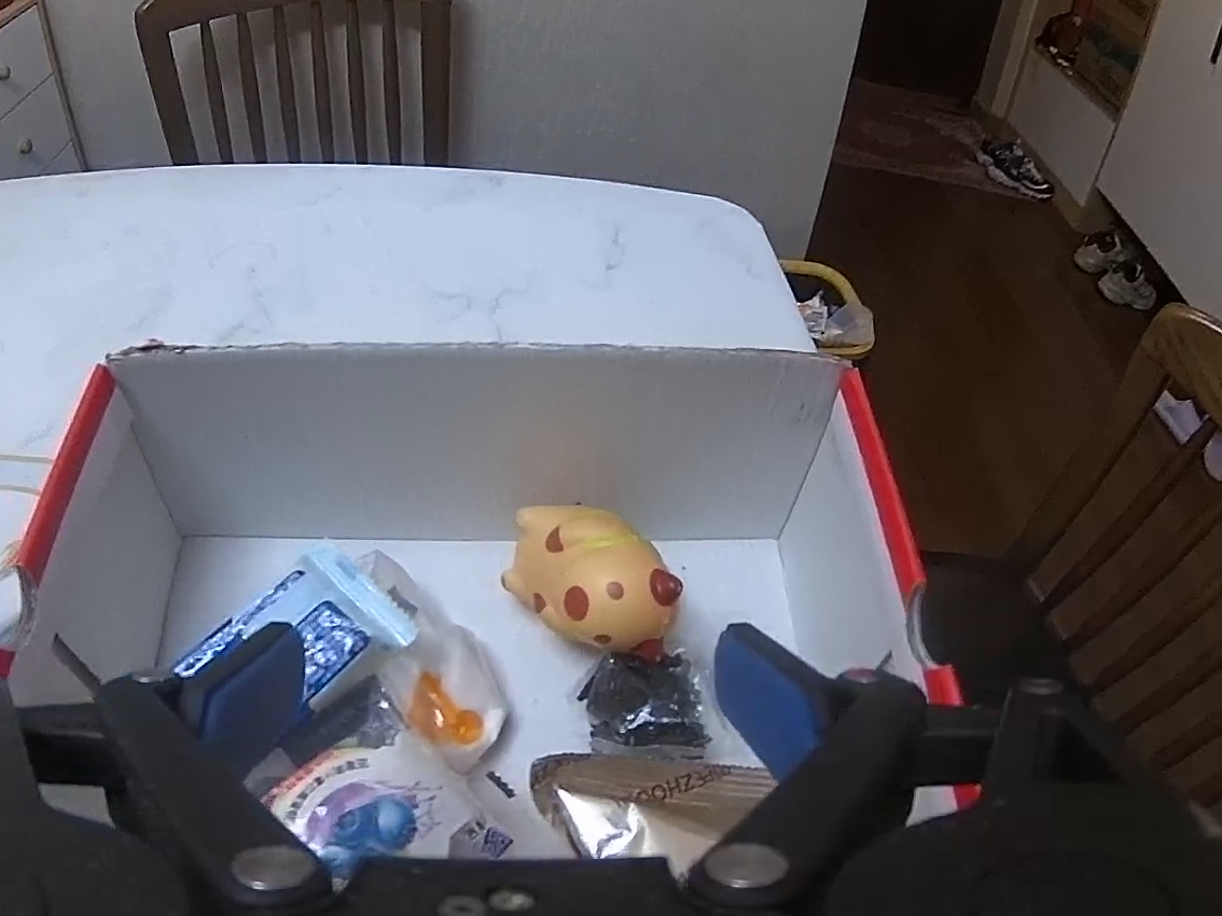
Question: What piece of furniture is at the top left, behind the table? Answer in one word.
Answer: Chair

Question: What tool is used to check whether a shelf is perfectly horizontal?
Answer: A spirit level

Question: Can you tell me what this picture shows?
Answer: A gripper with blue-padded jaws is held over an open white box with red edges, which holds a spotted toy and several small packets, in a room with a marble-patterned table and wooden chairs.

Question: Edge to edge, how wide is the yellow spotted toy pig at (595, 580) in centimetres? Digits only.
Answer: 5.0

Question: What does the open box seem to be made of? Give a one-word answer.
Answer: Cardboard

